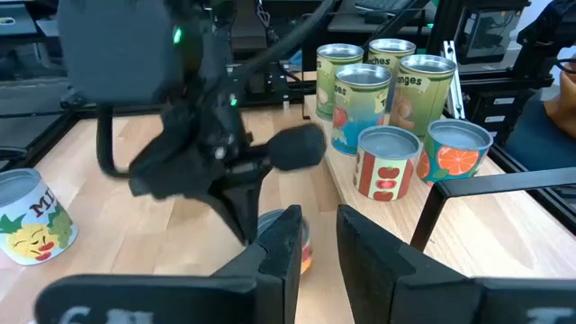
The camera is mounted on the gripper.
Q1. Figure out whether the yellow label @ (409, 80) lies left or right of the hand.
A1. right

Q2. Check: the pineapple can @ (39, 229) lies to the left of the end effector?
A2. yes

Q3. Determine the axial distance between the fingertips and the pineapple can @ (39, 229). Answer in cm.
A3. 15.9 cm

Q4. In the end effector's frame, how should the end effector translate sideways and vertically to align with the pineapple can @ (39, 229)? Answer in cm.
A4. 27.0 cm left / 10.9 cm down

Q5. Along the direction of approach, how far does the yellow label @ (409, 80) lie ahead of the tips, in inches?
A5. 11.0 in

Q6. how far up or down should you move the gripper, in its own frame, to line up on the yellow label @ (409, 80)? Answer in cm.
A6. 3.1 cm up

